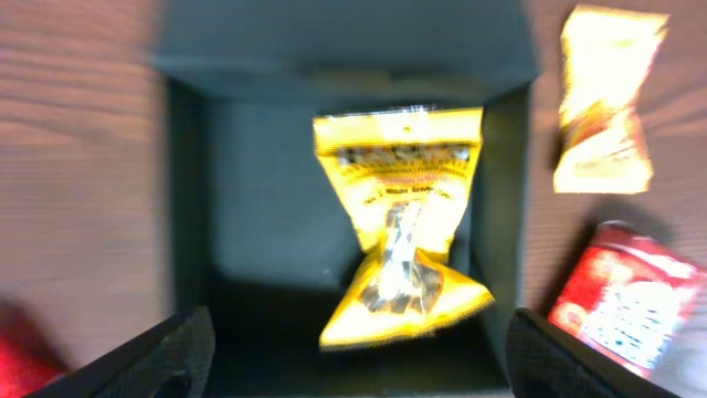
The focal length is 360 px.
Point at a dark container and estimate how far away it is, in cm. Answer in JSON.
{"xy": [268, 62], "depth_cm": 17.8}
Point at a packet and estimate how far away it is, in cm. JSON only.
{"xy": [396, 155], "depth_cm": 23.8}
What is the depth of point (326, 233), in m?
0.27
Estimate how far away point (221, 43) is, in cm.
17.8
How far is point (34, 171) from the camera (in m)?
0.25
